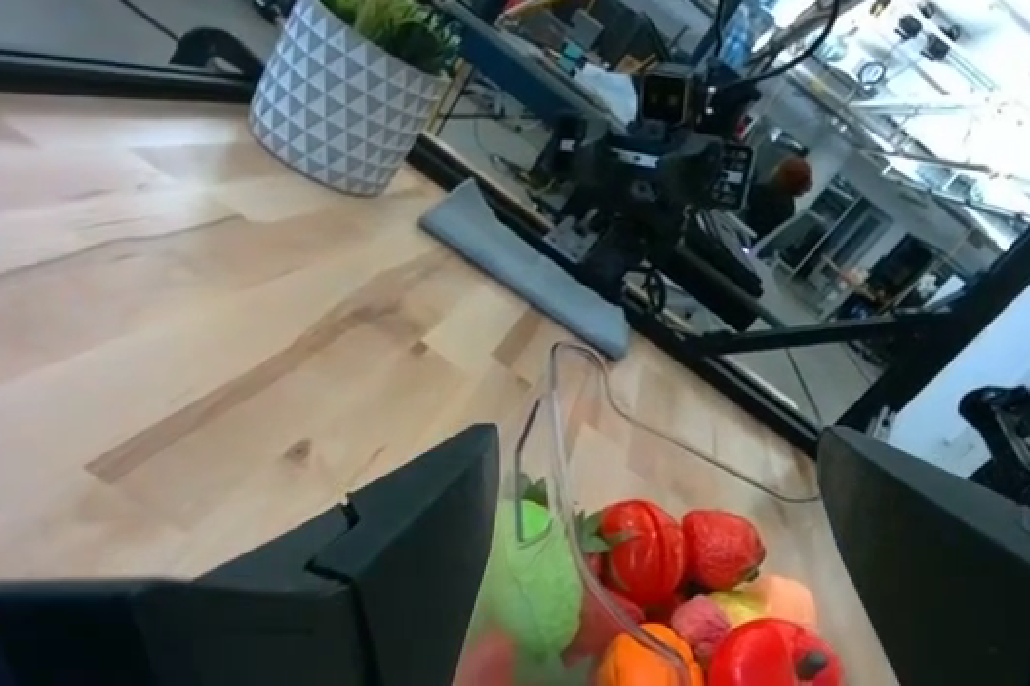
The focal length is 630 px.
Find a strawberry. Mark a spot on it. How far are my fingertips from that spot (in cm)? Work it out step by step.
Where the fingertips would meet: at (662, 452), depth ≈ 11.0 cm
Strawberry: at (726, 552), depth ≈ 31.2 cm
Forward = object depth - fingertip depth = 31.2 - 11.0 = 20.2 cm
Right of the fingertips ≈ 5.1 cm
Down from the fingertips ≈ 8.5 cm
Distance = sqrt(forward^2 + right^2 + down^2) = sqrt(20.2^2 + 5.1^2 + 8.5^2) = 22.5 cm
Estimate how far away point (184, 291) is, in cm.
27.8
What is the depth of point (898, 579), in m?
0.083
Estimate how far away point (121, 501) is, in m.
0.197
